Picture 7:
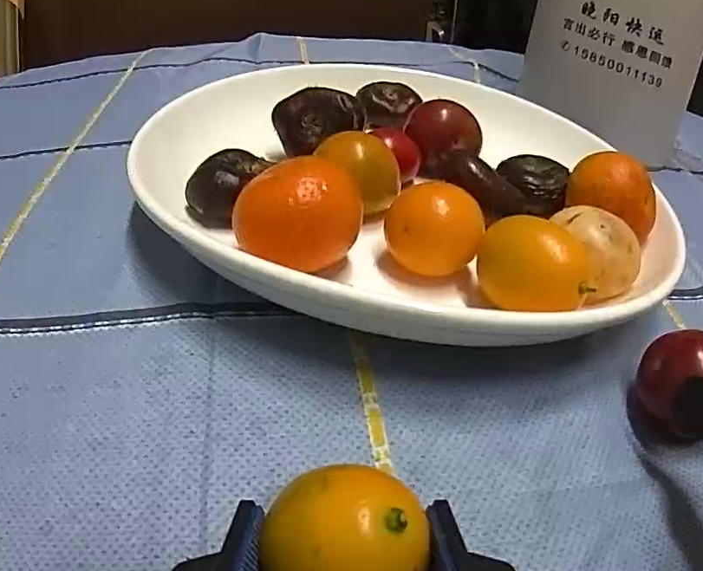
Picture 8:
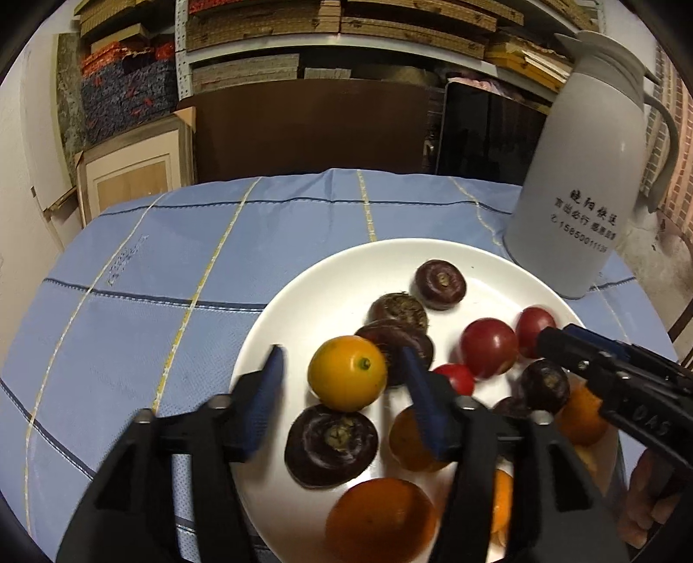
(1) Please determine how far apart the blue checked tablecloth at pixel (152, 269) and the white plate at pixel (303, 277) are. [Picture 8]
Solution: 18.2 cm
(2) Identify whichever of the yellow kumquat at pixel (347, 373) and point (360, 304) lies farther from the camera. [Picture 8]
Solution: Point (360, 304)
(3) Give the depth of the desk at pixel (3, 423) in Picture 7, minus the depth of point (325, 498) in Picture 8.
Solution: 4.1 cm
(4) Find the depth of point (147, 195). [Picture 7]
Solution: 17.9 cm
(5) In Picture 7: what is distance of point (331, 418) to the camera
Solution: 15.6 cm
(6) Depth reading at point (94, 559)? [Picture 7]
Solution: 11.3 cm
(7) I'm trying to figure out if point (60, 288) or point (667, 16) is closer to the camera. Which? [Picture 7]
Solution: Point (60, 288)
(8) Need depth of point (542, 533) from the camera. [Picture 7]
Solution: 13.1 cm
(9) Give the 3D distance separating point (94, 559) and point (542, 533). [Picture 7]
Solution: 12.3 cm
